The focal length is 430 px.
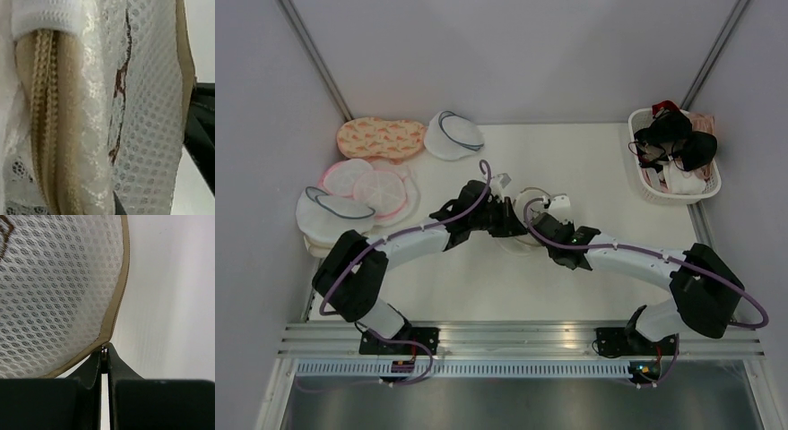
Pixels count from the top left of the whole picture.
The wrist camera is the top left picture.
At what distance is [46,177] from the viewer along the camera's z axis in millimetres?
91

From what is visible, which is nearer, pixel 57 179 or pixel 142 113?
pixel 57 179

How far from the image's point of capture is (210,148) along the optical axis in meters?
0.22

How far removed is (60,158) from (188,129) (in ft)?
0.48

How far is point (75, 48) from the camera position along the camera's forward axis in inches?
3.49

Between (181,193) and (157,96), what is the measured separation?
0.18 metres

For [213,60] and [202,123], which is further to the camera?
[213,60]

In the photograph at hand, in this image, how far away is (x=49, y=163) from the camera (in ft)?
0.30

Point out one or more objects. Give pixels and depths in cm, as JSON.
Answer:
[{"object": "closed tan zipper", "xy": [47, 123], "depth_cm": 9.0}]

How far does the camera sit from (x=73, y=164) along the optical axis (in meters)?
0.09

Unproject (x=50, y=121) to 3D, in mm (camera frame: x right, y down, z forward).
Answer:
(-12, 3, 90)

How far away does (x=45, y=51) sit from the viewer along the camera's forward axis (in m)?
0.09

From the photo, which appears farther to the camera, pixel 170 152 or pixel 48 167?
pixel 170 152

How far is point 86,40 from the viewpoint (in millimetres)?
89

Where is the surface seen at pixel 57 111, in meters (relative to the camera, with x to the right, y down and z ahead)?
(-0.011, 0.001, 0.090)

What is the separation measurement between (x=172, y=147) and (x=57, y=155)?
0.402 ft

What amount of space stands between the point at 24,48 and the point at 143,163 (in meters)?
0.11

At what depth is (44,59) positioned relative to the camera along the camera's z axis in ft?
0.29
